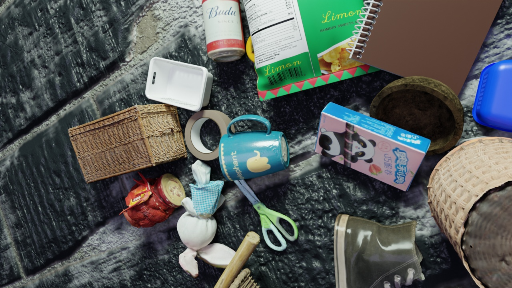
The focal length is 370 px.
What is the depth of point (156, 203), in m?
0.672
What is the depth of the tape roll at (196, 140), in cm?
69.0
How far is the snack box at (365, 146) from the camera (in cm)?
54.9
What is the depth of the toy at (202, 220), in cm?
68.3
